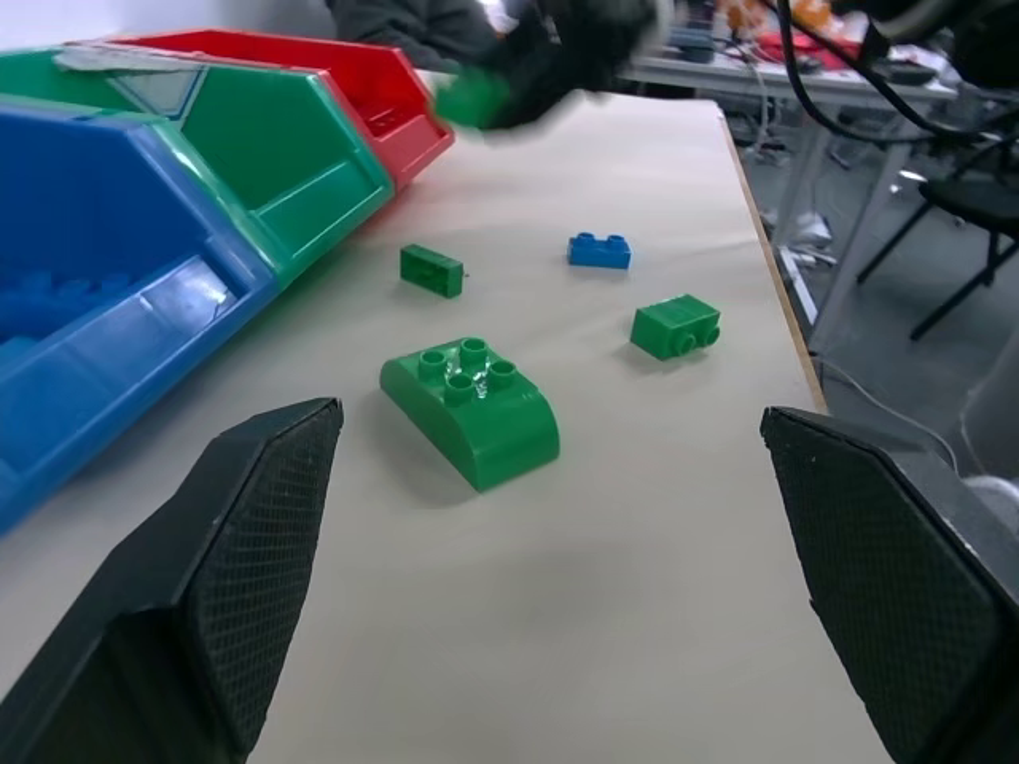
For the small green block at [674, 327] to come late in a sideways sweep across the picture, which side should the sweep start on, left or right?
left
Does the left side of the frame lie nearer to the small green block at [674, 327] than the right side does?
no
